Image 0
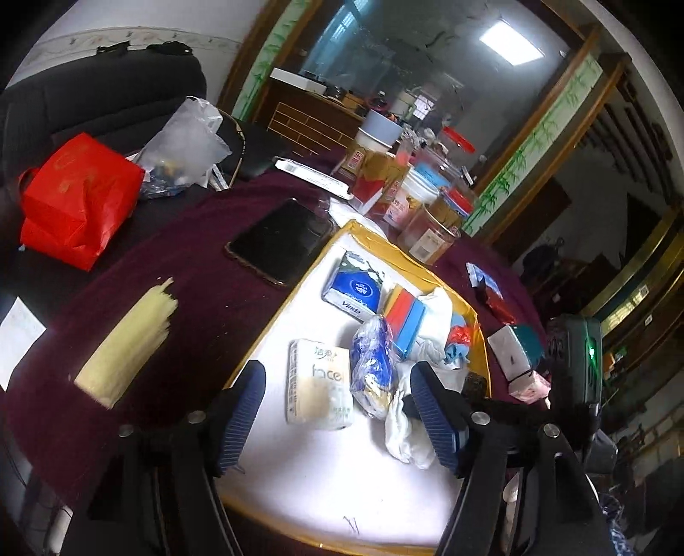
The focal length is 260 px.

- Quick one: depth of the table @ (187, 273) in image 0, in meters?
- 0.198 m
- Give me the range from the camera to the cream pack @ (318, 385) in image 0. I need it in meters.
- 0.177 m
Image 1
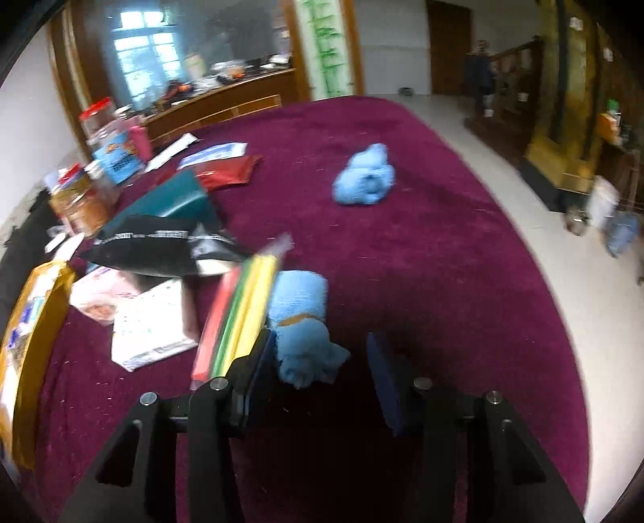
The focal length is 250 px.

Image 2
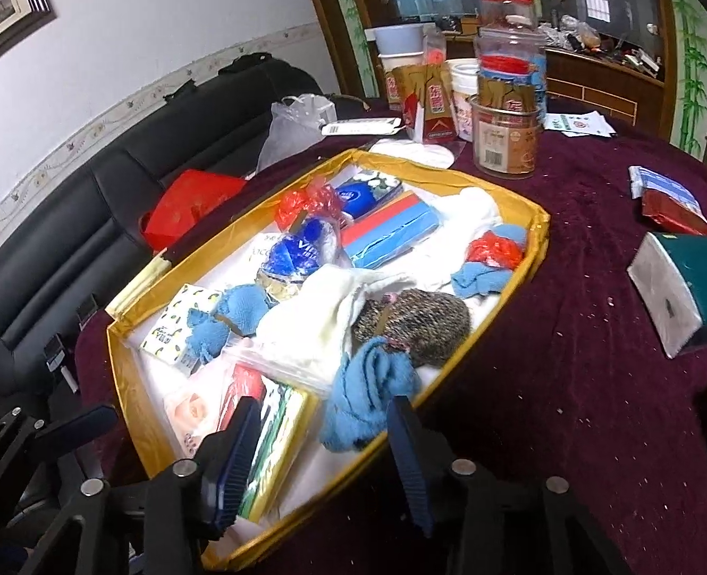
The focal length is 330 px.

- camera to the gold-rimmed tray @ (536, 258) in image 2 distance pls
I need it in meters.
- 0.208 m
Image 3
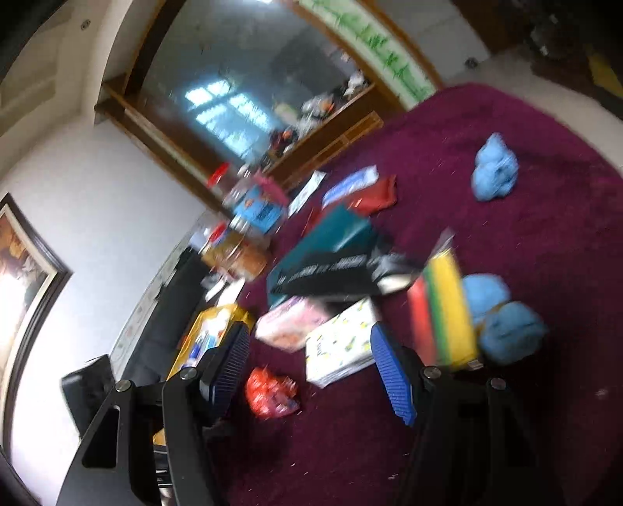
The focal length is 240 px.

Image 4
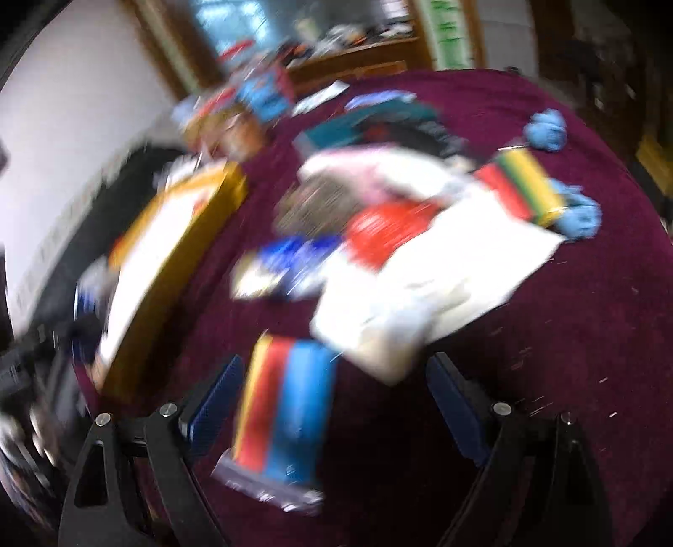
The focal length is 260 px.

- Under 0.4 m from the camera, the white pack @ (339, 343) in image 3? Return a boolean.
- true
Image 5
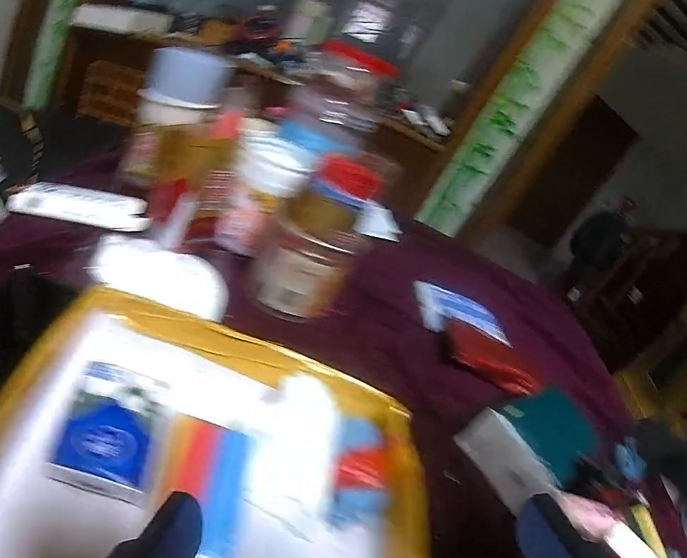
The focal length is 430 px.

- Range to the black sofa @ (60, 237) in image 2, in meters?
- 0.740 m
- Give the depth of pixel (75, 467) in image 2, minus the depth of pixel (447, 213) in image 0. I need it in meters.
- 0.104 m
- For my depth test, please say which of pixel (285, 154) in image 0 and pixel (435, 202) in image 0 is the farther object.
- pixel (285, 154) in image 0
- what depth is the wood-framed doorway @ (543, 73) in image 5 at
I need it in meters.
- 1.212 m
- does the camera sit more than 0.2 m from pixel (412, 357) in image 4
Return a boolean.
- false
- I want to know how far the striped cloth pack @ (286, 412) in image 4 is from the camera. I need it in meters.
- 0.127 m
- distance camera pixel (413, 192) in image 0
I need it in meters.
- 0.436 m
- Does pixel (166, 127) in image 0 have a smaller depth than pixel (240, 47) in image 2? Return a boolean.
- true
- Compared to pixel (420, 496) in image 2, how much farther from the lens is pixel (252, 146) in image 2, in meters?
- 1.059 m
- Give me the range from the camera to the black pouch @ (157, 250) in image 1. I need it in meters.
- 0.147 m
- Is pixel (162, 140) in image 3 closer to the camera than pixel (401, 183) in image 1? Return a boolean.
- false
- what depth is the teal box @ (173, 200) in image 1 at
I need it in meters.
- 0.193 m
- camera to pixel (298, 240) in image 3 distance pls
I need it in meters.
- 0.479 m
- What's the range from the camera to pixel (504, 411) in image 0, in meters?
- 0.178 m
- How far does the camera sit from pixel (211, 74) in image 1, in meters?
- 0.827 m
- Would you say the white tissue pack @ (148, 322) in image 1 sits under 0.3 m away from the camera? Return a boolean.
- true
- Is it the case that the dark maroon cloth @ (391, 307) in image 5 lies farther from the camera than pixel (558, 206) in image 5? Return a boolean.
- false
